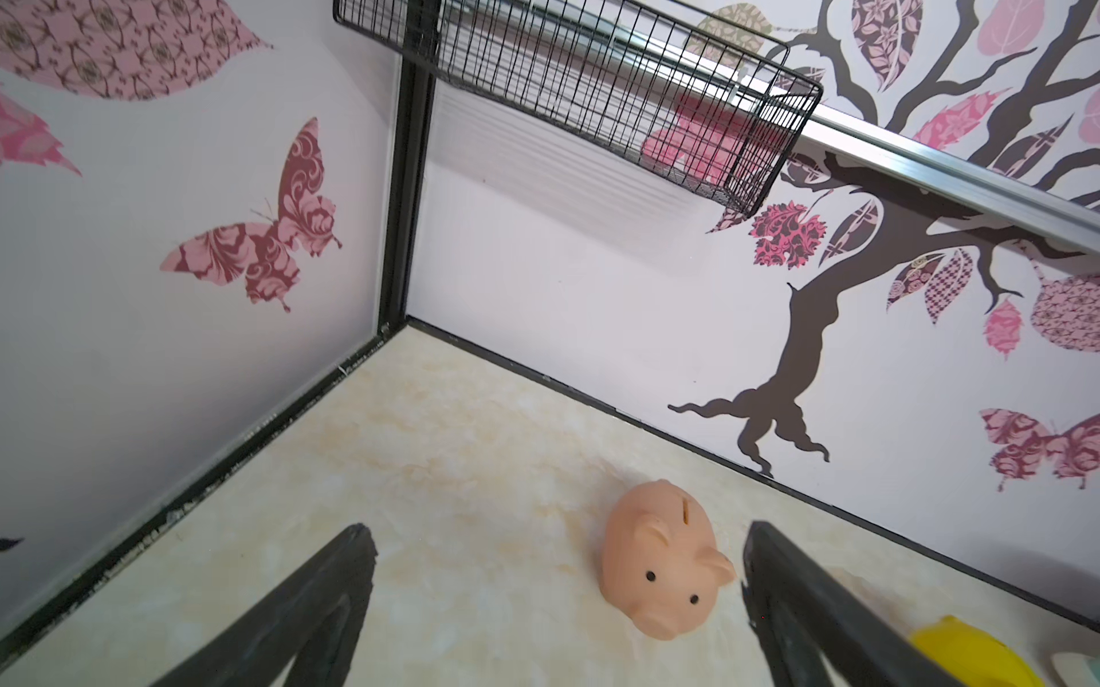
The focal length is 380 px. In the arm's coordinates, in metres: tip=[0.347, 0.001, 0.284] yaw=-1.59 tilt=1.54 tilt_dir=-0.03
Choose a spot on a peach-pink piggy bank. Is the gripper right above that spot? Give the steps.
Peach-pink piggy bank: at (666, 571)
Going straight down, the gripper lands: below the picture
Offset right in the picture ≈ 0.146 m
Offset up in the picture ≈ 0.123 m
Picture right, in the arm's axes = (cos(yaw), sin(yaw)) = (cos(-1.59), sin(-1.59)) = (-0.019, -1.000)
Picture up, in the arm's axes = (-sin(yaw), cos(yaw)) = (1.000, -0.019)
Move = offset right × picture right + offset up × picture up = 0.146 × (-0.019, -1.000) + 0.123 × (1.000, -0.019) = (0.120, -0.148) m
Target = tip + move = (0.347, 0.001) + (0.120, -0.148) = (0.467, -0.147) m
Distance to move = √(0.120² + (-0.148)²) = 0.191 m
Lined up (within 0.02 m)? 0.191 ≥ 0.02, so no
